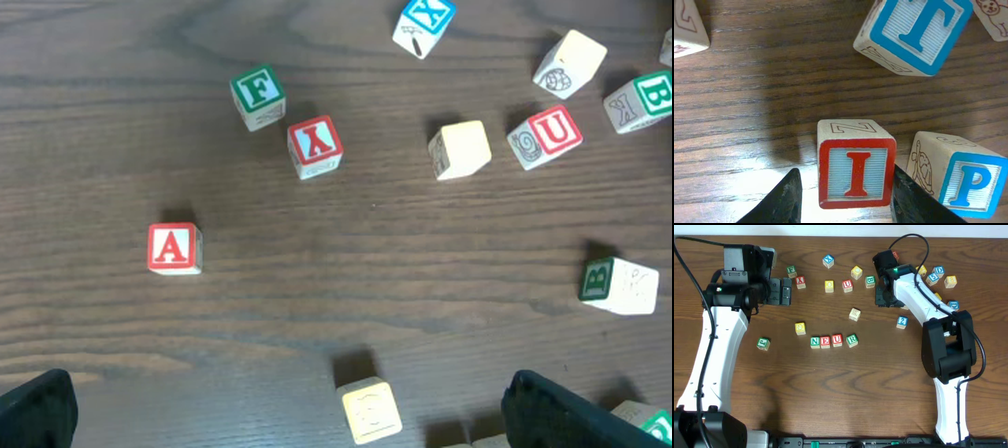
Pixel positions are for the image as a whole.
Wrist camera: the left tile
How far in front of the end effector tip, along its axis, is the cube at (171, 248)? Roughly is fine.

18cm

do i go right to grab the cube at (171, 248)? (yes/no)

No

